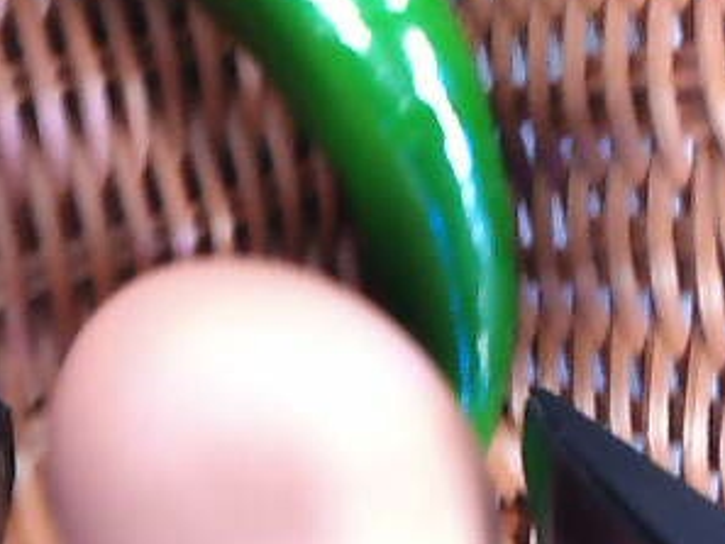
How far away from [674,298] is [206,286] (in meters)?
0.058

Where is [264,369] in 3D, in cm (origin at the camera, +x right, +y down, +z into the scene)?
(-1.0, 0.9, 10.9)

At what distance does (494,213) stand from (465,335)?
0.015m

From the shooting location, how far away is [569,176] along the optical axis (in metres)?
0.140

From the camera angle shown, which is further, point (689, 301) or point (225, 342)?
point (689, 301)

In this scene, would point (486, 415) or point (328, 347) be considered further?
point (486, 415)

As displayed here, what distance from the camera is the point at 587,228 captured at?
14.1cm

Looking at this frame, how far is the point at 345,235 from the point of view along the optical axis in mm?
147

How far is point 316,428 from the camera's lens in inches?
4.28

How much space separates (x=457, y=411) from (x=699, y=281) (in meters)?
0.035

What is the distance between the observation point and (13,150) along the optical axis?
0.129 metres

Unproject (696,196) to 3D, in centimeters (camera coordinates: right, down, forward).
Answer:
(3.8, -0.9, 13.1)

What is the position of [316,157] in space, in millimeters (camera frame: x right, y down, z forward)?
(-6, -15, 144)

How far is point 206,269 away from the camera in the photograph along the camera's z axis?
0.383ft

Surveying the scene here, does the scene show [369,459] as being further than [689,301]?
No

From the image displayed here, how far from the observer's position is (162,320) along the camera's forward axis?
0.111 meters

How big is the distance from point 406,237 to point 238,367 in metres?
0.029

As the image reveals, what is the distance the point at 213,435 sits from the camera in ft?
0.350

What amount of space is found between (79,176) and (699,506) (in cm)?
7.8

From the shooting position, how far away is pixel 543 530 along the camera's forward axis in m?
0.120
